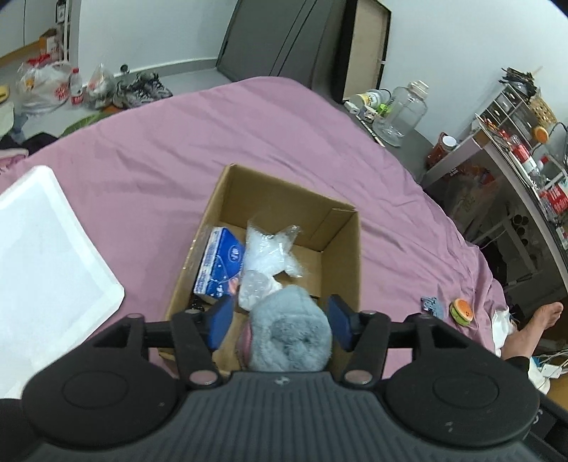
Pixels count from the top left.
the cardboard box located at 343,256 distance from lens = 28.4 cm.
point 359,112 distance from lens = 74.6 cm.
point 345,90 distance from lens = 73.0 cm.
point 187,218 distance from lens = 32.0 cm.
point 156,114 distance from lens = 39.4 cm.
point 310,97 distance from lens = 60.4 cm.
